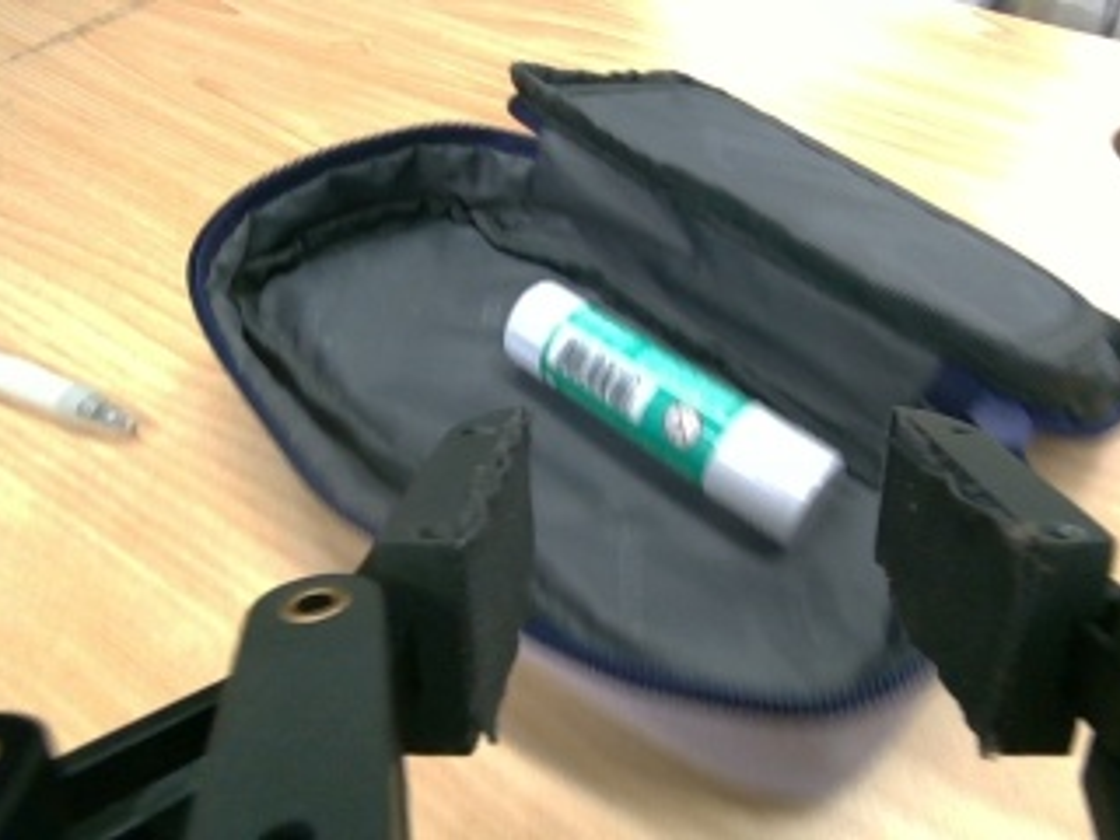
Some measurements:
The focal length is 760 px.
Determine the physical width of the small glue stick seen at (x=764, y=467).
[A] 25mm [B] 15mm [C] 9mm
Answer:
[A] 25mm
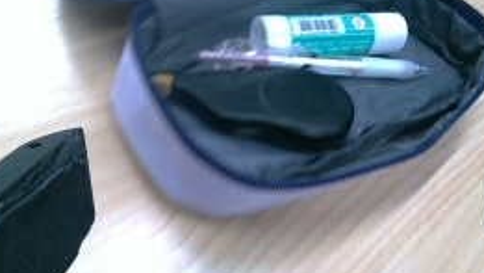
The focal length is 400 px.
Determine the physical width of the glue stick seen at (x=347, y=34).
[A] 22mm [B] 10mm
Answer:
[A] 22mm
